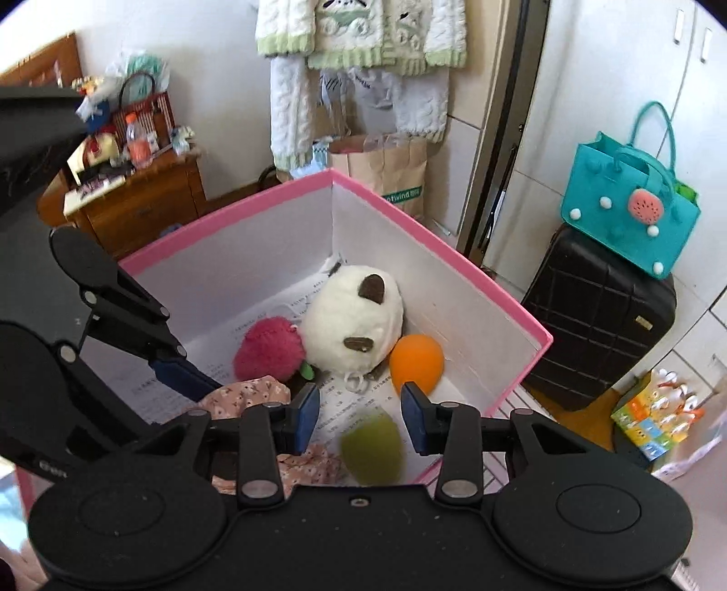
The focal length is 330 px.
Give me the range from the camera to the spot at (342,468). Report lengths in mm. 202 mm
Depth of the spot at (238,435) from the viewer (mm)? 88 mm
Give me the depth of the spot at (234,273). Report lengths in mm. 257 mm
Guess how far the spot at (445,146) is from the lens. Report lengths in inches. 41.6 in
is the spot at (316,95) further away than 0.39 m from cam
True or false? true
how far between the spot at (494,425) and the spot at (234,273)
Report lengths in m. 0.228 m
